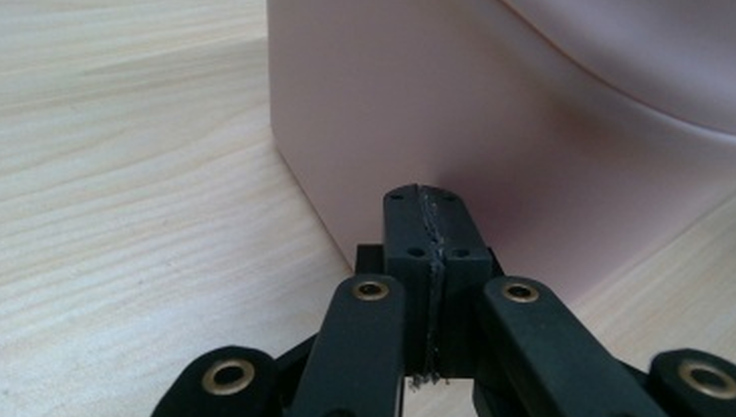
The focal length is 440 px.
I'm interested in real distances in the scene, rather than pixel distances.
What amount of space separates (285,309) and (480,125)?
11.3cm

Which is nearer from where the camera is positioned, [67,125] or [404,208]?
[404,208]

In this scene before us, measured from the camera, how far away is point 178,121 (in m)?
0.216

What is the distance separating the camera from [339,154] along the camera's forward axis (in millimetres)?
156

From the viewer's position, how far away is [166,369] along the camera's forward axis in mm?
148

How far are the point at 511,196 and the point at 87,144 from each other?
0.193 m

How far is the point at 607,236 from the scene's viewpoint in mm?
84

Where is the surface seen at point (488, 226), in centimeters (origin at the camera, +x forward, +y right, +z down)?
(9.5, 2.6, 0.4)

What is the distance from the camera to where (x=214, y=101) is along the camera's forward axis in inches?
9.00

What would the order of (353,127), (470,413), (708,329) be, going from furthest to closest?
(708,329), (470,413), (353,127)

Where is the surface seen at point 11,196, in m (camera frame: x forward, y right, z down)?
(0.177, -0.141, -0.005)

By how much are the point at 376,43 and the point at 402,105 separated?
0.015 meters

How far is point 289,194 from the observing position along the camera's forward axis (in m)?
0.200

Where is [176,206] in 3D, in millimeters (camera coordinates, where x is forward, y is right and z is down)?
(186, -80, -1)

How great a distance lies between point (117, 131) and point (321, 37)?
0.130 metres

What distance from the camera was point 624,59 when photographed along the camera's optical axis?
6.0cm

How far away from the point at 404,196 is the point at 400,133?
0.015 metres

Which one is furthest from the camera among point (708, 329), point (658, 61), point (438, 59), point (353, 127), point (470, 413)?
point (708, 329)

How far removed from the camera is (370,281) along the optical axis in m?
0.077

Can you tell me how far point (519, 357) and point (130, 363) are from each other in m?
0.135

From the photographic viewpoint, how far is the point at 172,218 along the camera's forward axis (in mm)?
182

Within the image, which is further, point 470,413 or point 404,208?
point 470,413

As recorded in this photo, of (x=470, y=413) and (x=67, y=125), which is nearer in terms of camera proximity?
(x=470, y=413)
